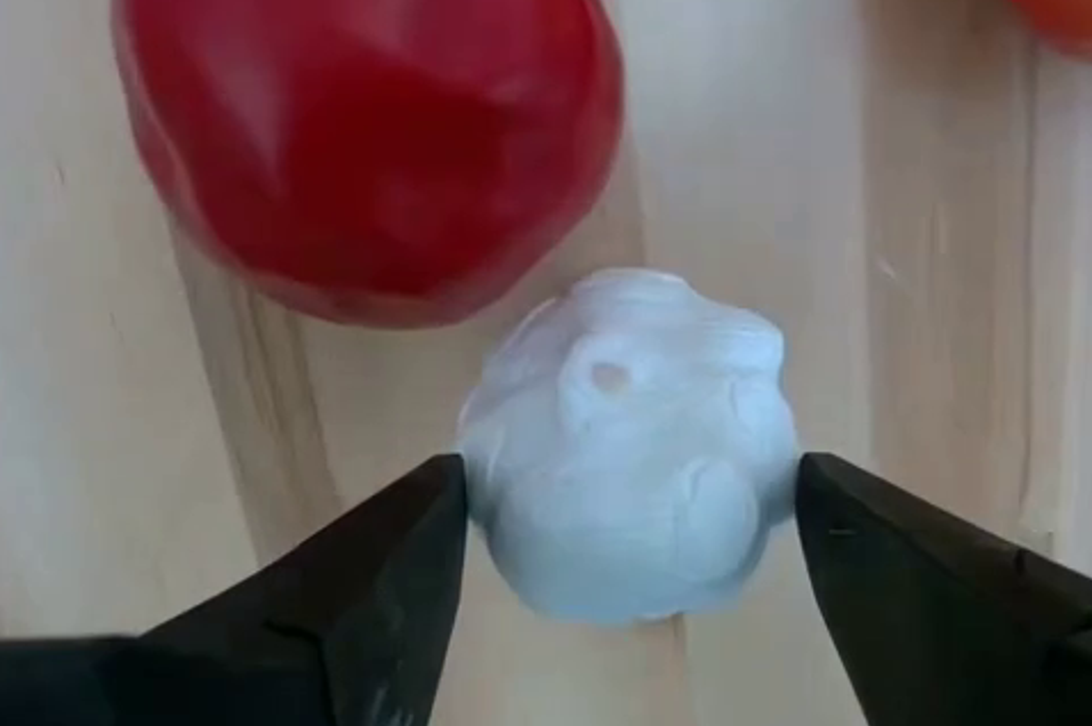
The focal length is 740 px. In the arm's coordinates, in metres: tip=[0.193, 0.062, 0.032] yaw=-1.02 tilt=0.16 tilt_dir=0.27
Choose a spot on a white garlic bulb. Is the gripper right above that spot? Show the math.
White garlic bulb: pixel (629, 478)
Going straight down, the gripper lands at: (640, 488)
Offset right in the image ≈ -0.003 m
Offset up in the image ≈ 0.005 m
Image right, in the arm's axes = (cos(yaw), sin(yaw)) = (cos(-1.02), sin(-1.02)) = (0.523, -0.852)
Image up, in the arm's axes = (-sin(yaw), cos(yaw)) = (0.852, 0.523)
Move = offset right * image right + offset up * image up = -0.003 * (0.523, -0.852) + 0.005 * (0.852, 0.523) = (0.003, 0.005) m
Target = tip + move = (0.193, 0.062) + (0.003, 0.005) = (0.196, 0.067) m
Length of the move = sqrt(0.003^2 + 0.005^2) = 0.006 m
Lined up (within 0.02 m)? 0.006 < 0.02, so yes
